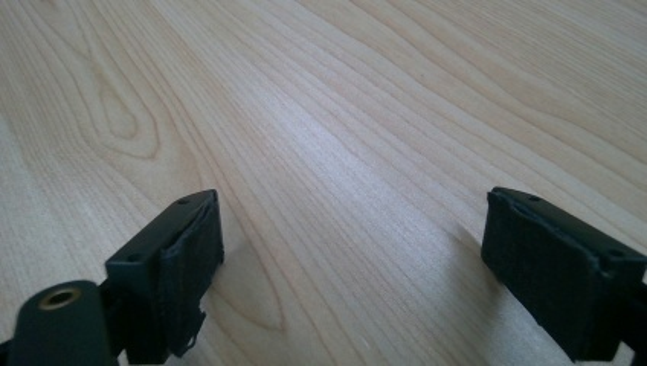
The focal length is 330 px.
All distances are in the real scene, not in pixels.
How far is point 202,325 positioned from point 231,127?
0.227 ft

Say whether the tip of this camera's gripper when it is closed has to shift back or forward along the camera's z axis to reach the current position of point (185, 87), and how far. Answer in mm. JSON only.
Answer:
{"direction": "forward", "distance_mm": 22}

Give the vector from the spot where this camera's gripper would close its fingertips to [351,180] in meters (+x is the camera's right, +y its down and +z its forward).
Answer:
(0.001, -0.007, 0.002)

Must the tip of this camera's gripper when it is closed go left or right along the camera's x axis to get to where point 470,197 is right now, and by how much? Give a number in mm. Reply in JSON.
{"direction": "right", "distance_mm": 41}

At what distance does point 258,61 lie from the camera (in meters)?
0.142

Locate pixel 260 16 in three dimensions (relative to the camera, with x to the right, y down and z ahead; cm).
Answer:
(-3.0, -8.0, 15.8)

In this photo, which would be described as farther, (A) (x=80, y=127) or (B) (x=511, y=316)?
(A) (x=80, y=127)

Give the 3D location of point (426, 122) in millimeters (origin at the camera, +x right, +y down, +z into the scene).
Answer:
(40, -23, 127)

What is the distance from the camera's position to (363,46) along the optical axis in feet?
0.484

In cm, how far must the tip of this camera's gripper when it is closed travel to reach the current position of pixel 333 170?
1.3

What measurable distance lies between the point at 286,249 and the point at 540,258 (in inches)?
2.60

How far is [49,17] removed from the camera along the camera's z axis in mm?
157

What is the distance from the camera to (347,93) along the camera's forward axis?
0.438 feet

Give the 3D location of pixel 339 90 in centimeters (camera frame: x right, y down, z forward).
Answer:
(0.7, -3.7, 13.5)

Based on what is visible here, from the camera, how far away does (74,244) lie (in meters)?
0.102

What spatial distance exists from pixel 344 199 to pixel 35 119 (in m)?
0.122

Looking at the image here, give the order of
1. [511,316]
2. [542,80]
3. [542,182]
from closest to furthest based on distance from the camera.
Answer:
[511,316], [542,182], [542,80]

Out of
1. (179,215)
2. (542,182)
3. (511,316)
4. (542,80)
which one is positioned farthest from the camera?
(542,80)

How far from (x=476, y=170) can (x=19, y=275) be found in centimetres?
14.9

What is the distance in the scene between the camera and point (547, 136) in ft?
0.408

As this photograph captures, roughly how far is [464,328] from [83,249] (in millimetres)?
116

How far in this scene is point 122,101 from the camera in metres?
0.131

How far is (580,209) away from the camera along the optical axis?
110 mm

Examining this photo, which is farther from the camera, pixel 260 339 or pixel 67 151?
pixel 67 151

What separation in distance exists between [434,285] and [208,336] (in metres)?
0.065

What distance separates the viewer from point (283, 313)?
3.67 inches
